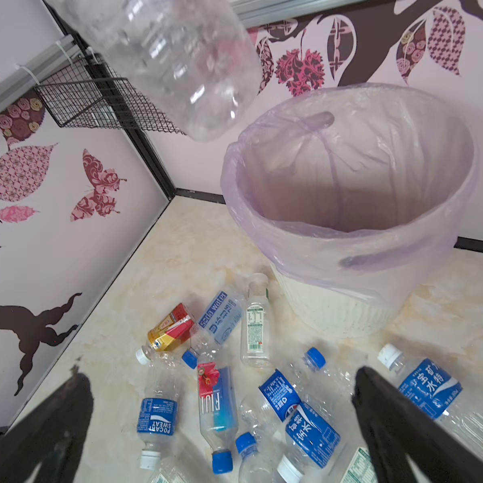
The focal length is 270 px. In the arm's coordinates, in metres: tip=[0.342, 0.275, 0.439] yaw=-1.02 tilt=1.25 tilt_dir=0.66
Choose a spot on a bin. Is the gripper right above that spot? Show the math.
Bin: at (348, 313)
Going straight down, the gripper lands at: (316, 477)
Gap right in the picture ≈ 0.093 m
Gap up in the picture ≈ 0.158 m
Picture right, in the arm's axes = (cos(yaw), sin(yaw)) = (cos(-1.02), sin(-1.02)) = (0.523, -0.852)
Picture up, in the arm's axes = (-sin(yaw), cos(yaw)) = (0.852, 0.523)
Move = gap right × picture right + gap up × picture up = 0.093 × (0.523, -0.852) + 0.158 × (0.852, 0.523) = (0.183, 0.003) m
Goal = tip + move = (0.342, 0.275) + (0.183, 0.003) = (0.525, 0.278) m
Length of the move = √(0.183² + 0.003²) = 0.183 m
Lined up (within 0.02 m)? 0.183 ≥ 0.02, so no
